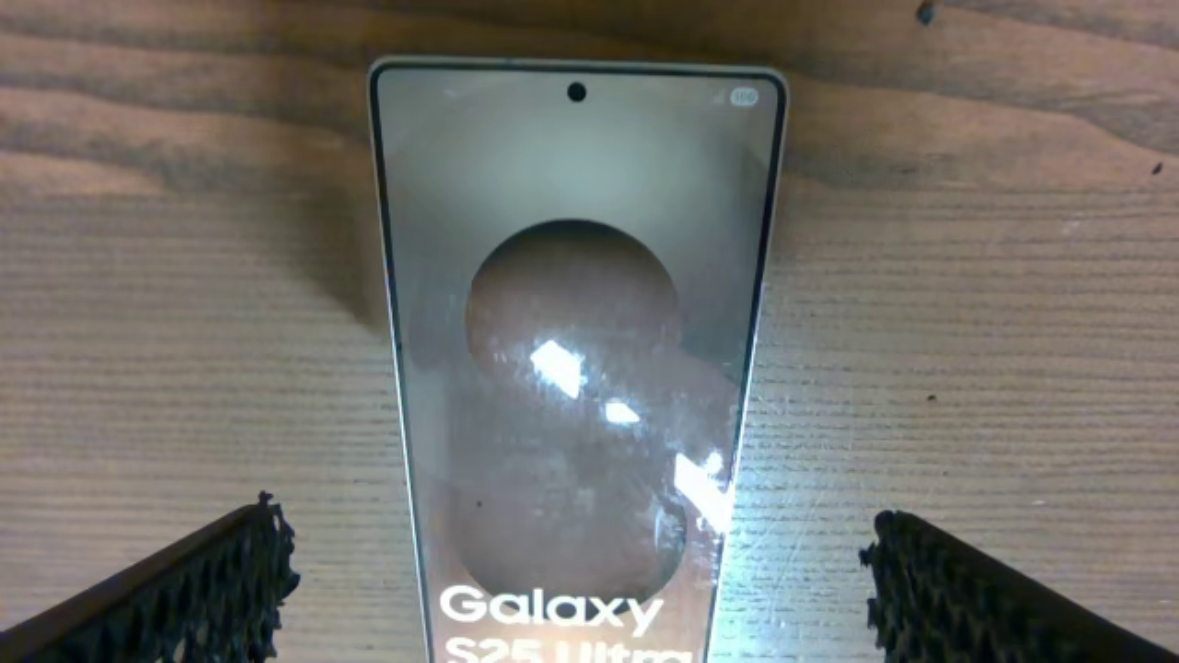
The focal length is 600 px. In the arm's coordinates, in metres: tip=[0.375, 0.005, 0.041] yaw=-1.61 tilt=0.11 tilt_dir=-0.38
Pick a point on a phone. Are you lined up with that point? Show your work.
Phone: pixel (575, 350)
Where the gripper would land: (583, 419)
Gap right in the image ~ -0.002 m
Gap up in the image ~ 0.016 m
Image right, in the arm's axes = (cos(yaw), sin(yaw)) = (cos(-1.61), sin(-1.61)) = (-0.039, -0.999)
Image up, in the arm's axes = (-sin(yaw), cos(yaw)) = (0.999, -0.039)
Move = gap right * image right + gap up * image up = -0.002 * (-0.039, -0.999) + 0.016 * (0.999, -0.039) = (0.016, 0.001) m
Target = tip + move = (0.375, 0.005) + (0.016, 0.001) = (0.391, 0.006) m
Distance to move = sqrt(0.016**2 + 0.001**2) = 0.016 m
Lined up (within 0.02 m)? 0.016 < 0.02, so yes
